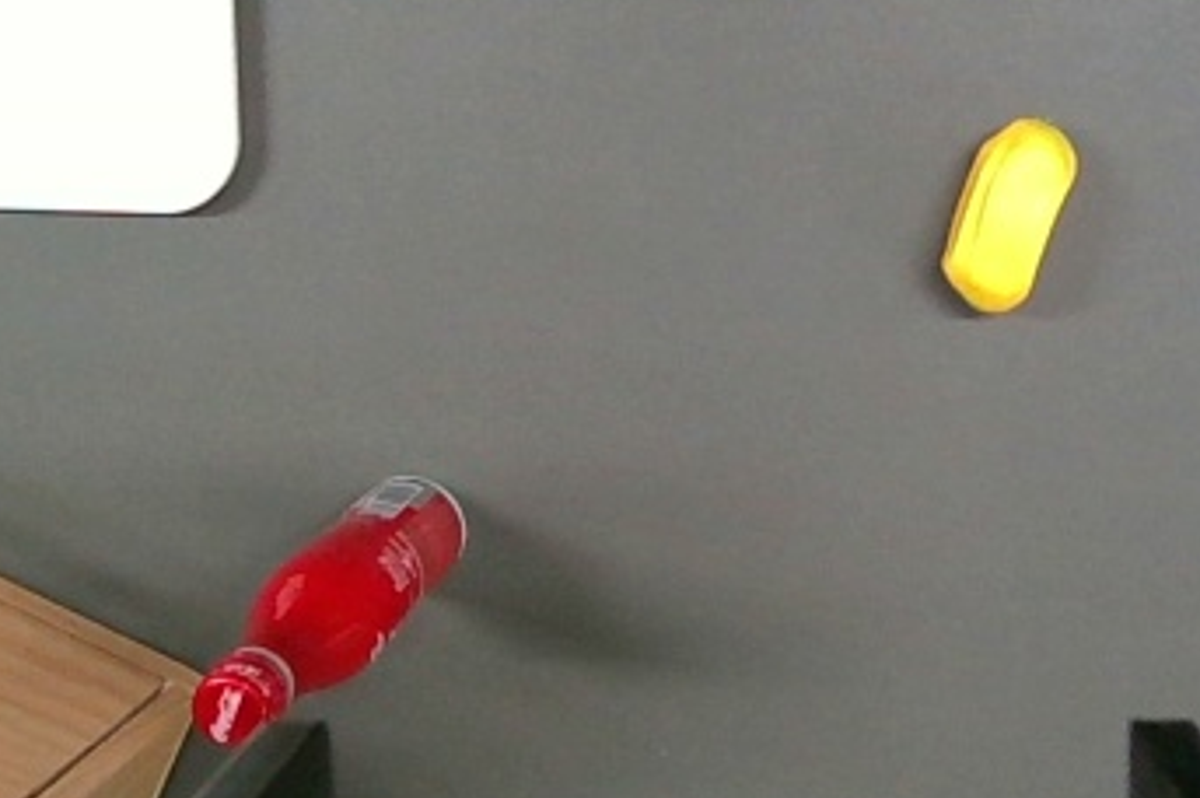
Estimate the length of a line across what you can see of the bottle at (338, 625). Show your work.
Real size ≈ 5.0 cm
Edge pixels: (281, 568), (373, 660)
Size in pixels = √((373 - 281)² + (660 - 568)²) = 130 px
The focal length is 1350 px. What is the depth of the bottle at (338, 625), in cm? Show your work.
Distance from the camera = focal length × real size / size in pixels = 1350 × 5.0 / 130 = 51.9 cm
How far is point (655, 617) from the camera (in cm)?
63.4
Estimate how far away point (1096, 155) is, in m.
0.597
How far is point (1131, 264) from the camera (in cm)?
60.4
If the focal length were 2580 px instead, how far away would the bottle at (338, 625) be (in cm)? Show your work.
Distance from the camera = focal length × real size / size in pixels = 2580 × 5.0 / 130 = 99.2 cm
